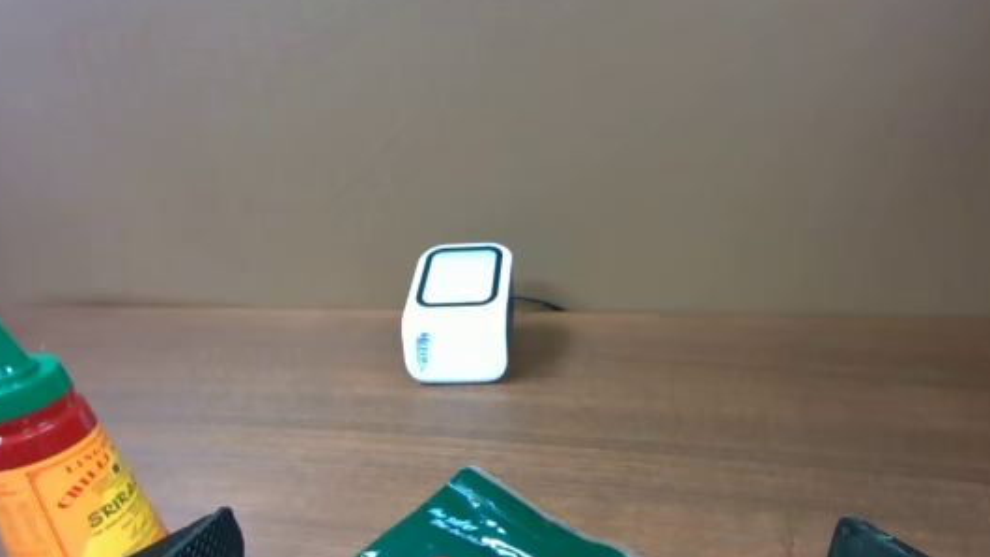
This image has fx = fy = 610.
**Question:** Distance from the end of the fingers to the white barcode scanner, please. (in centimetres)
**Answer:** Roughly 43.7 cm.

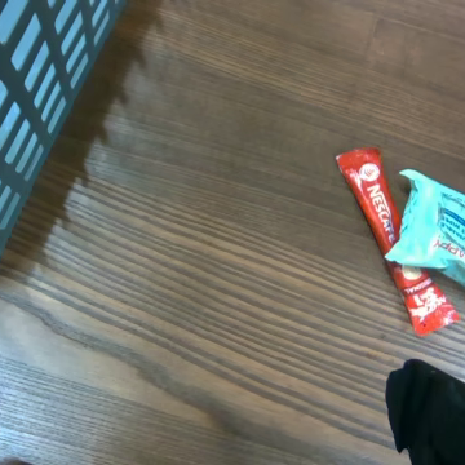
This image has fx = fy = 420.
**Question:** Distance from the end of the fingers to the red stick sachet, please. (in centimetres)
**Answer:** Roughly 28.5 cm.

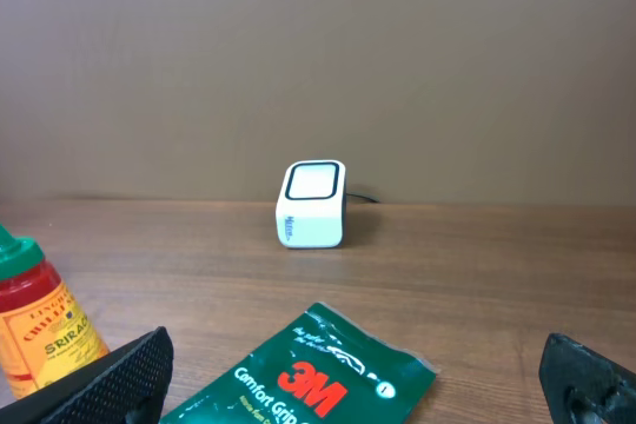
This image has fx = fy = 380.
**Question:** Distance from the end of the fingers to the white barcode scanner, please. (in centimetres)
**Answer:** Roughly 43.5 cm.

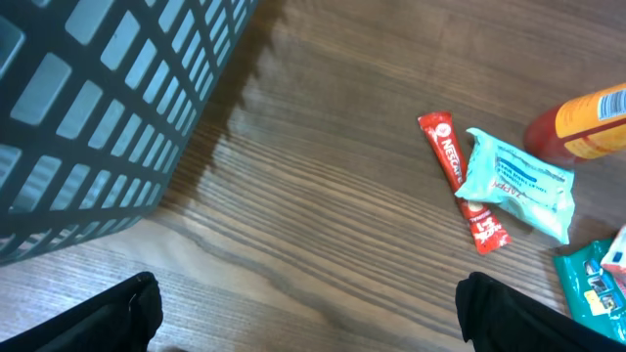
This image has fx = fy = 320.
**Question:** Distance from the end of the fingers to the teal packet @ (512, 181), please. (in centimetres)
**Answer:** Roughly 28.3 cm.

